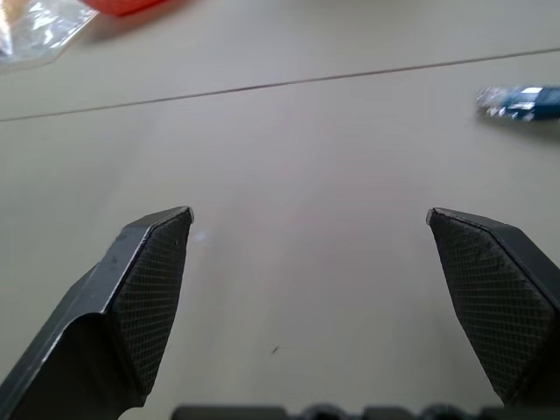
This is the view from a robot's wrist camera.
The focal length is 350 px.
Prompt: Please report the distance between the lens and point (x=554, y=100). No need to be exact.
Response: 5 inches

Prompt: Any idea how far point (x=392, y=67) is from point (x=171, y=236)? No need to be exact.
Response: 7 inches

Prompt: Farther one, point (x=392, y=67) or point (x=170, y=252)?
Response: Point (x=392, y=67)

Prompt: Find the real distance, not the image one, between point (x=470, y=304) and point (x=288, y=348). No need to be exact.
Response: 2 inches

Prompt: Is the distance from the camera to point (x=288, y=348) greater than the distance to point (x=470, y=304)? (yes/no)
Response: Yes

